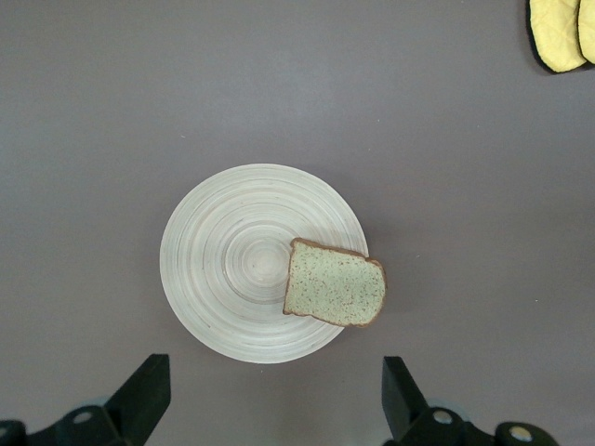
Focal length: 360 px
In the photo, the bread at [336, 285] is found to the right of the gripper.
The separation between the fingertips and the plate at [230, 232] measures 38.3 cm.
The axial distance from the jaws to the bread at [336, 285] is 34.2 cm.
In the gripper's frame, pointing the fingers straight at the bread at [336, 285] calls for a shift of 6.0 cm right and 5.1 cm down.
